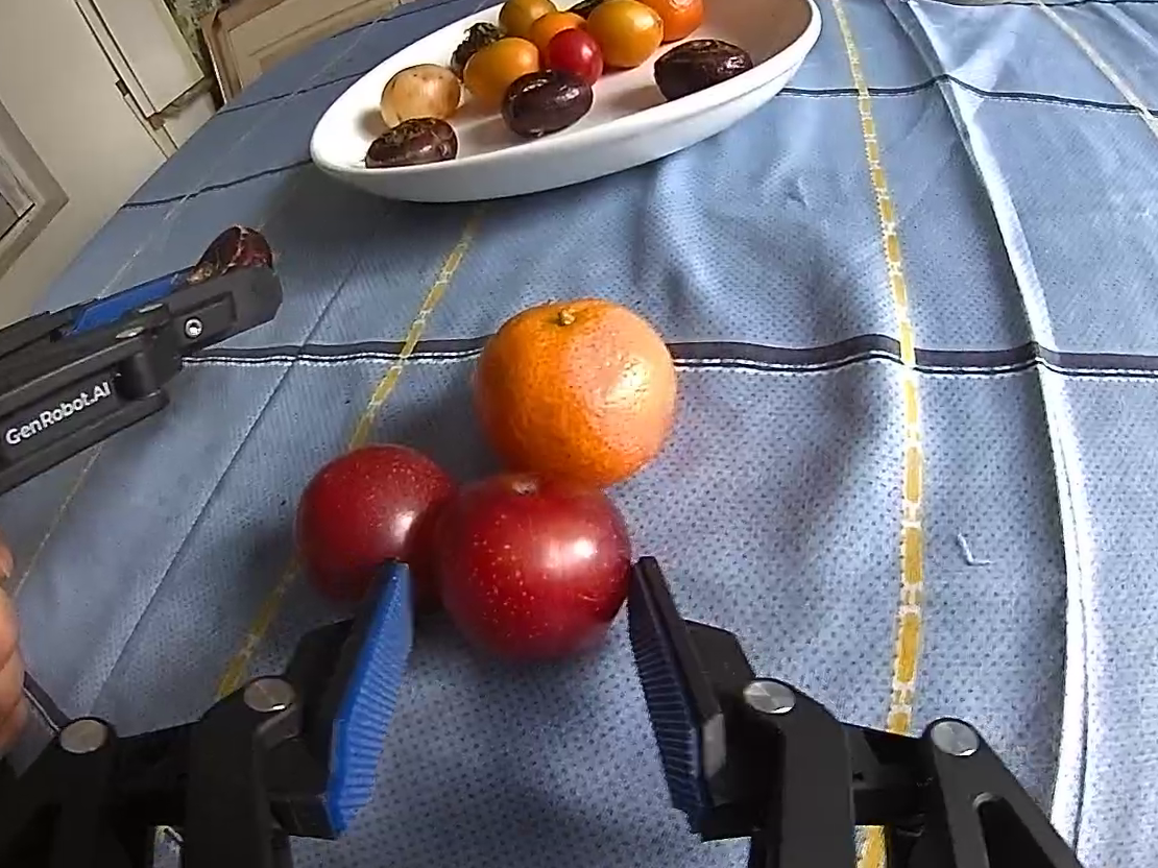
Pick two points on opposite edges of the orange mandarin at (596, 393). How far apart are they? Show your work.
Physical size ~ 4.4 cm
Edges: (475, 393), (677, 393)
Size in the image = 677 - 475 = 202 px
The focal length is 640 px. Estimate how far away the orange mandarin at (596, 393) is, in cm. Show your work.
Distance = focal length * physical size / size in the image = 640 * 4.4 / 202 = 13.9 cm
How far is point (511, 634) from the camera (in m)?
0.111
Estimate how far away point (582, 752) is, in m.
0.114
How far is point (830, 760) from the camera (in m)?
0.060
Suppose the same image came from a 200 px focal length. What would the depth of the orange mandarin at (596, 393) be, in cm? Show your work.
Distance = focal length * physical size / size in the image = 200 * 4.4 / 202 = 4.4 cm
